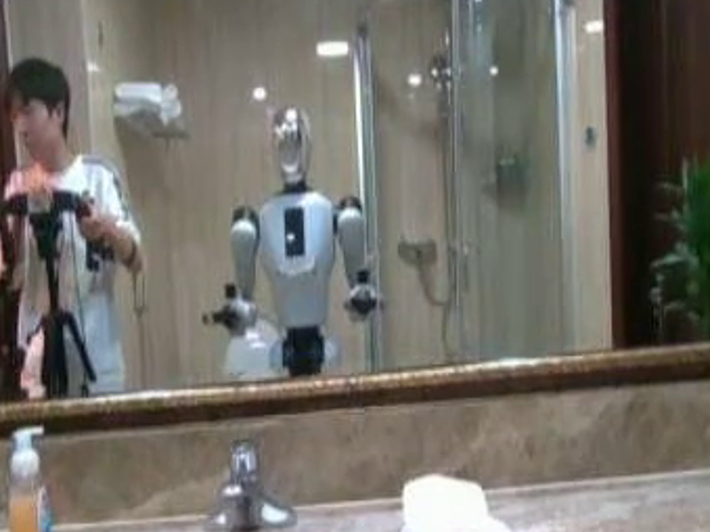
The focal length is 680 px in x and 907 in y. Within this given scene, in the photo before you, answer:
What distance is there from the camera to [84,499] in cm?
117.2

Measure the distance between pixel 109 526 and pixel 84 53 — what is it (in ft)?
5.767

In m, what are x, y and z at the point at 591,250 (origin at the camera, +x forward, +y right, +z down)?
(2.493, 0.881, -0.042)

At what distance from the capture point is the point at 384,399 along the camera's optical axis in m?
1.162

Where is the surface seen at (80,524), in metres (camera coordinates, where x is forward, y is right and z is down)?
(1.174, -0.484, 0.343)

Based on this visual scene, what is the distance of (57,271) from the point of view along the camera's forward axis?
2130 millimetres

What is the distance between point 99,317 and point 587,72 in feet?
6.043

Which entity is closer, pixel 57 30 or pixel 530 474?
pixel 530 474

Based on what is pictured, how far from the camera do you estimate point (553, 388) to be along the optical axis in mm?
1158

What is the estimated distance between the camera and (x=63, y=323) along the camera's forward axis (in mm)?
2145

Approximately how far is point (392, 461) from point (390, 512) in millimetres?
74

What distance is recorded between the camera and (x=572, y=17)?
2659 mm

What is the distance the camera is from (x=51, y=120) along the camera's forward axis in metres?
2.181

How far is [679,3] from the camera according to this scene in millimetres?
1994

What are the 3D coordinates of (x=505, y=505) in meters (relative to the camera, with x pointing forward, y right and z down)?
(1.089, 0.251, 0.298)

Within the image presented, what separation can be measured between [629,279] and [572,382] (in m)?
1.179

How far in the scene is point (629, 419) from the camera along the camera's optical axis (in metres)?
1.154

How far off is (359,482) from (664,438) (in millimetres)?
540

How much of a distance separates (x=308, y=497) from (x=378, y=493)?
0.121 metres
